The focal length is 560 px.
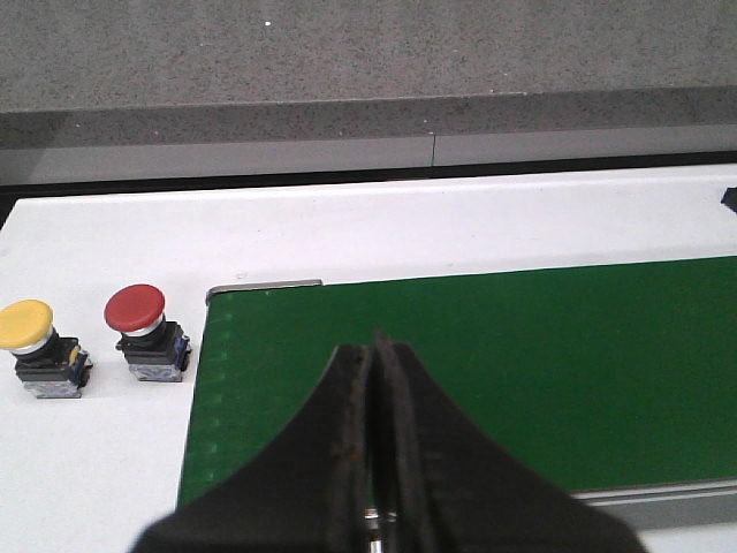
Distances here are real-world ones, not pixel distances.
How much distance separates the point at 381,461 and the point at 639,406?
27.3 cm

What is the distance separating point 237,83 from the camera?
20.40 inches

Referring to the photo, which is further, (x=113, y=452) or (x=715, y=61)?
(x=715, y=61)

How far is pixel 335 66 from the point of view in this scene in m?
0.536

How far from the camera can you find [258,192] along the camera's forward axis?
1.841ft

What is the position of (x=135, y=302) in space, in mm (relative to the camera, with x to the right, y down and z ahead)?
(-154, 34, 374)

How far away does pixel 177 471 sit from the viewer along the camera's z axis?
1.220 ft

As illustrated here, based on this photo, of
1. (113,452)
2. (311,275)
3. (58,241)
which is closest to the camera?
(113,452)

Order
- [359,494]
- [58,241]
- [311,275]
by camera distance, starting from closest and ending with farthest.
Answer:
[359,494]
[311,275]
[58,241]

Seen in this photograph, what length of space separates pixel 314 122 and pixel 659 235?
324 mm

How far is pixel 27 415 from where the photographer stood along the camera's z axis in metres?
0.401

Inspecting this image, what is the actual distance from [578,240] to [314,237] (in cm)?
23.7

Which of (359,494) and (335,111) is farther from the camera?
(335,111)

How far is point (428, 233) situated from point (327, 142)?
0.130m

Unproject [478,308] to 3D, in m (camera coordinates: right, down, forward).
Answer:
(0.072, 0.038, 0.373)

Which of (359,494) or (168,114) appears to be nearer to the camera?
(359,494)

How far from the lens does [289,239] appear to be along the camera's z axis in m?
0.517

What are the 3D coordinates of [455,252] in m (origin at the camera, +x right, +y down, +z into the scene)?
(0.076, 0.002, 0.501)

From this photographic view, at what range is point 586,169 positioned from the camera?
0.574 meters

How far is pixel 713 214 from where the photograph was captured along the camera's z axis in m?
0.523

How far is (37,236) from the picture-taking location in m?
0.524

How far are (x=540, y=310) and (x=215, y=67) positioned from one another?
1.228 ft

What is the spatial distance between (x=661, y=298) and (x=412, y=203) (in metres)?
0.241
